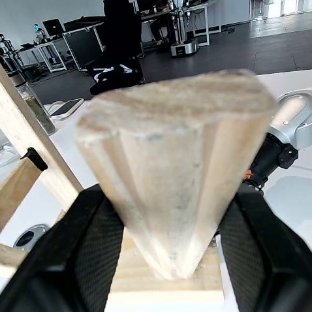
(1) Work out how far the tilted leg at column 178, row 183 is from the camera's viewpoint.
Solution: 6.0 centimeters from the camera.
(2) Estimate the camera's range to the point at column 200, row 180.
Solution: It's 6.0 centimeters away.
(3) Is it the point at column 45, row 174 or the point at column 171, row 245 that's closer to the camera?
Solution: That would be the point at column 171, row 245.
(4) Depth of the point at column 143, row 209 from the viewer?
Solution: 7.1 centimeters.
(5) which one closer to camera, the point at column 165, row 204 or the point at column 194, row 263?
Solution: The point at column 165, row 204 is closer.
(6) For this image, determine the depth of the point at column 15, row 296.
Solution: I'd say 4.5 centimeters.
